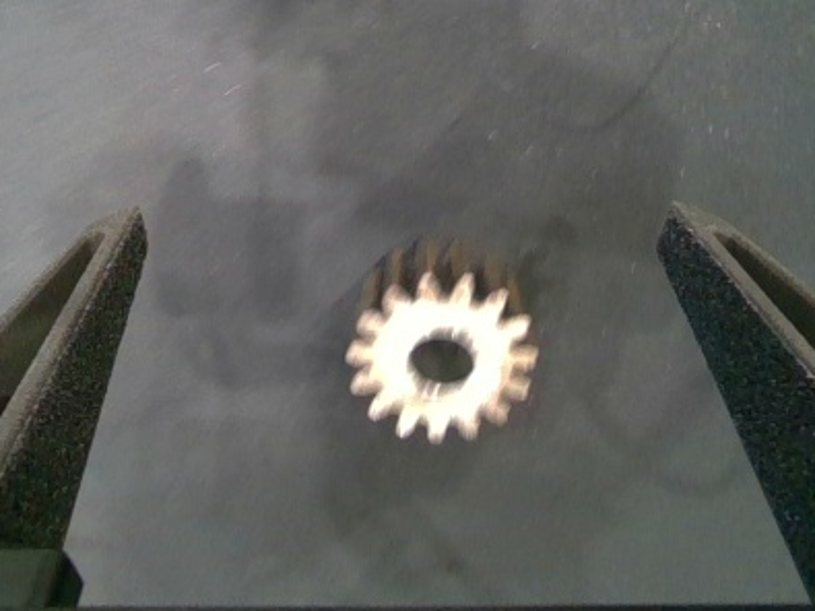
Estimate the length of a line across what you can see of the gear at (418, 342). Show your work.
Actual span: about 4.1 cm
Opposite edges: (359, 317), (528, 389)
Span in the image = sqrt((528 - 359)^2 + (389 - 317)^2) = 184 px
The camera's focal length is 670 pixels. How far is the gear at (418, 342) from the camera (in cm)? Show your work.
Distance from the camera = focal length * actual span / span in the image = 670 * 4.1 / 184 = 14.9 cm
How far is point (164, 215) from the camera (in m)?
0.172
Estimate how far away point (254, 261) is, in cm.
17.4
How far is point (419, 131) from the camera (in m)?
0.156
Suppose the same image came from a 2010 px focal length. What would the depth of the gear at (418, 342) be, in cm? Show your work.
Distance from the camera = focal length * actual span / span in the image = 2010 * 4.1 / 184 = 44.8 cm
